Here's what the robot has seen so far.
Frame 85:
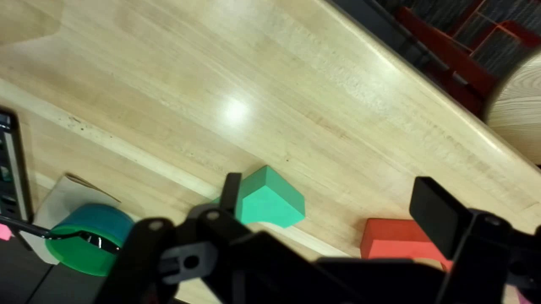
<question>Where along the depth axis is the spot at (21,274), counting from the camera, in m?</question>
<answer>1.730 m</answer>
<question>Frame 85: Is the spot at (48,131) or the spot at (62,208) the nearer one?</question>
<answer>the spot at (48,131)</answer>
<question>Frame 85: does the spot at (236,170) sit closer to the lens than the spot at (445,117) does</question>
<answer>no</answer>
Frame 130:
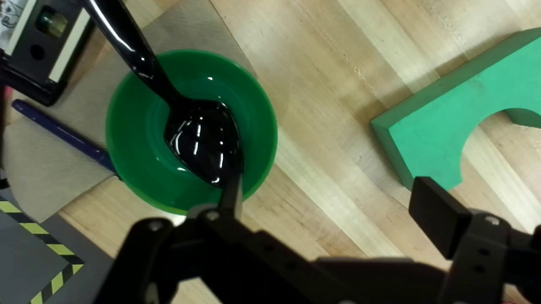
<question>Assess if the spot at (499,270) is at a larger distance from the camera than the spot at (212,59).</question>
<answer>no</answer>
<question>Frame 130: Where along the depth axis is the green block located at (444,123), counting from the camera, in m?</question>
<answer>0.244 m</answer>
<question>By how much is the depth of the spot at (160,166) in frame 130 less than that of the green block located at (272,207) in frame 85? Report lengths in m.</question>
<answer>0.113 m</answer>
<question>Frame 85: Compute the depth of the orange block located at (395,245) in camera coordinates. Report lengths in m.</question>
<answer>0.402 m</answer>
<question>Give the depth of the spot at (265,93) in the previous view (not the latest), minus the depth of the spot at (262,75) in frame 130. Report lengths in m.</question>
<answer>0.058 m</answer>
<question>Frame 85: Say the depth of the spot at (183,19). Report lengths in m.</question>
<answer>0.285 m</answer>
